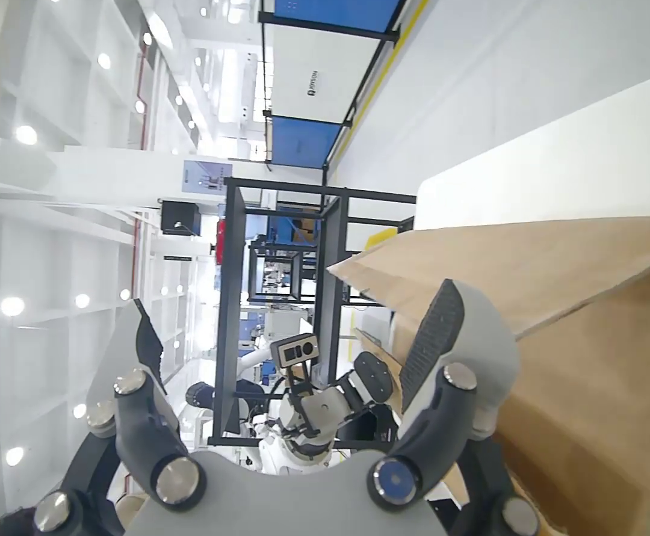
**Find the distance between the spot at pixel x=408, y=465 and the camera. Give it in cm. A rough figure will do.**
6cm

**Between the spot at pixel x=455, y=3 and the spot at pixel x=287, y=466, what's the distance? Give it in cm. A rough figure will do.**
233cm

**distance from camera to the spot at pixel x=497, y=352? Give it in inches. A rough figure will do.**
3in

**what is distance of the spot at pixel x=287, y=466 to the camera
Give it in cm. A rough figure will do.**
38cm

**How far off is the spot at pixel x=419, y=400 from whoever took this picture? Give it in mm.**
76mm

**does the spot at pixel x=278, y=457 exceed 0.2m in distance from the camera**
yes

